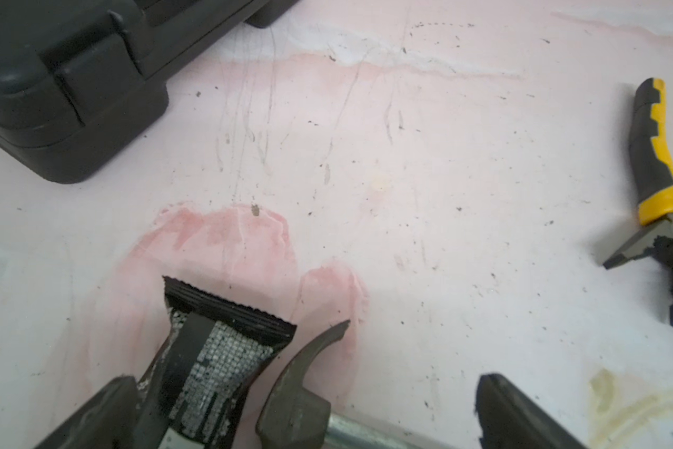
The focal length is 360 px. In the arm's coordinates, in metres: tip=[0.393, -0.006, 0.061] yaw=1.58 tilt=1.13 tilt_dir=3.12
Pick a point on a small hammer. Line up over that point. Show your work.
Small hammer: at (289, 429)
Going straight down, the gripper lands at: (301, 414)
Gap right in the picture ≈ -0.003 m
Gap up in the picture ≈ -0.004 m
Picture right, in the arm's axes = (cos(yaw), sin(yaw)) = (cos(1.58), sin(1.58)) = (-0.009, 1.000)
Picture up, in the arm's axes = (-sin(yaw), cos(yaw)) = (-1.000, -0.009)
Move = gap right * picture right + gap up * picture up = -0.003 * (-0.009, 1.000) + (-0.004) * (-1.000, -0.009) = (0.004, -0.003) m
Target = tip + move = (0.393, -0.006) + (0.004, -0.003) = (0.397, -0.009) m
Distance to move = sqrt(0.004^2 + (-0.003)^2) = 0.005 m
Lined up to begin with (within 0.02 m)? 0.005 < 0.02, so yes
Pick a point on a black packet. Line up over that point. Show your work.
Black packet: at (203, 381)
Going straight down, the gripper lands at: (301, 414)
Gap right in the picture ≈ -0.033 m
Gap up in the picture ≈ 0.008 m
Picture right, in the arm's axes = (cos(yaw), sin(yaw)) = (cos(1.58), sin(1.58)) = (-0.009, 1.000)
Picture up, in the arm's axes = (-sin(yaw), cos(yaw)) = (-1.000, -0.009)
Move = gap right * picture right + gap up * picture up = -0.033 * (-0.009, 1.000) + 0.008 * (-1.000, -0.009) = (-0.008, -0.033) m
Target = tip + move = (0.393, -0.006) + (-0.008, -0.033) = (0.385, -0.039) m
Distance to move = sqrt((-0.008)^2 + (-0.033)^2) = 0.034 m
Lined up to begin with (within 0.02 m)? 0.034 >= 0.02, so no
